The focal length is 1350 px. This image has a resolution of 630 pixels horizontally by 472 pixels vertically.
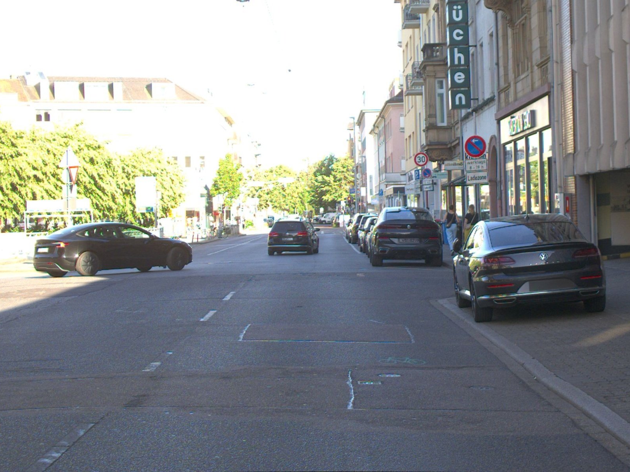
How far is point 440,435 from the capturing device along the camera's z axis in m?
9.62

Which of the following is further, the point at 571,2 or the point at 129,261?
the point at 129,261

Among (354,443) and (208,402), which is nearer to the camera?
(354,443)

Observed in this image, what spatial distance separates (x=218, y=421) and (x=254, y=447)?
1.13 metres

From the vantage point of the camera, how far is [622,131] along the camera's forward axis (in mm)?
28563

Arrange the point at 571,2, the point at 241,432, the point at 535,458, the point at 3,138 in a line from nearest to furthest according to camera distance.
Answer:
1. the point at 535,458
2. the point at 241,432
3. the point at 571,2
4. the point at 3,138

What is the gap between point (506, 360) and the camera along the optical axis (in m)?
14.6

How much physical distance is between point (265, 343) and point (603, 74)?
638 inches

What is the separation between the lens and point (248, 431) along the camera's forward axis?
965 centimetres

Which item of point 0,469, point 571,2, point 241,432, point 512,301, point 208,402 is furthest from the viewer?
point 571,2

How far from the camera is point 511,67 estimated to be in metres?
44.9

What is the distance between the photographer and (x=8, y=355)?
1560 cm

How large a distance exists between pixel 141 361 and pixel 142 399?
294cm

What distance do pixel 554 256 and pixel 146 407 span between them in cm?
829

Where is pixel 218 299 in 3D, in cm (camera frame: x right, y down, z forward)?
(-172, 114, 2407)

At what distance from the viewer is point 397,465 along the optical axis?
840 cm

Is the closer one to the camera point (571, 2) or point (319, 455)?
point (319, 455)

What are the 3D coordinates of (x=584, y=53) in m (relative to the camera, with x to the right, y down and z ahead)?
(6.24, -4.20, 31.15)

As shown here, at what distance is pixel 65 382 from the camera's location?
12.7 meters

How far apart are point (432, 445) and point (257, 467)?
1.44 m

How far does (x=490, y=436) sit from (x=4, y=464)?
11.2 feet

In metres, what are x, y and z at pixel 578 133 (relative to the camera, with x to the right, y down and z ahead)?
(6.55, -2.53, 33.45)

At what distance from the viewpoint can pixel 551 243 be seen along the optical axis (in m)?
17.9
